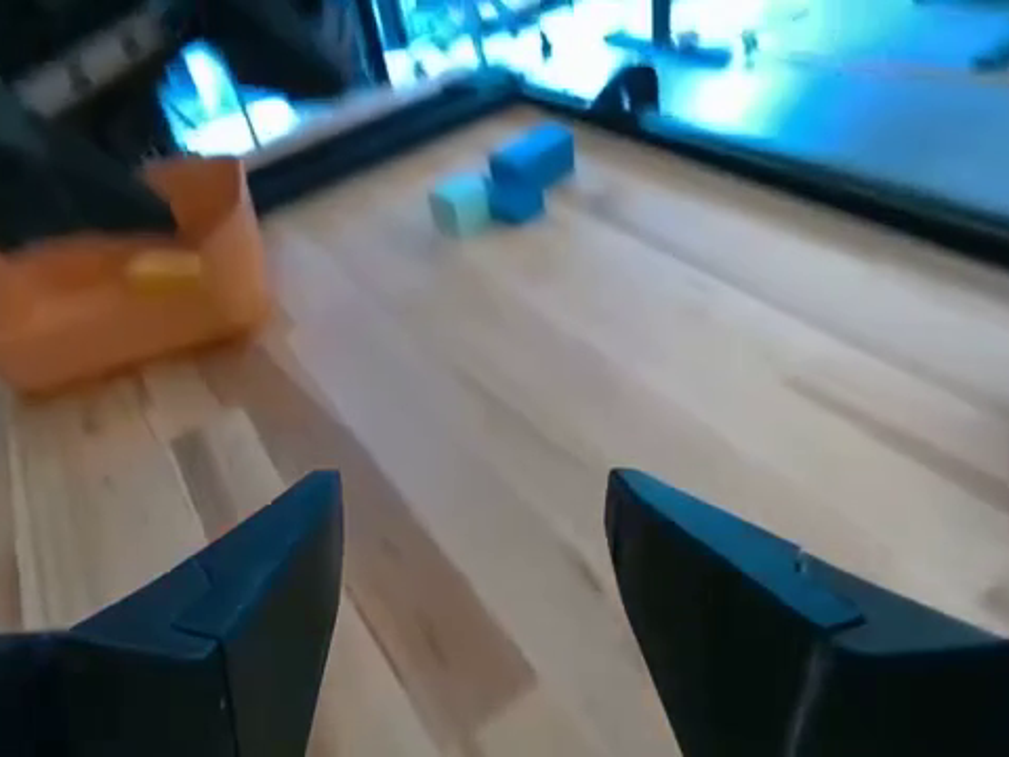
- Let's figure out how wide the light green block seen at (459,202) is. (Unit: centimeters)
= 3.9
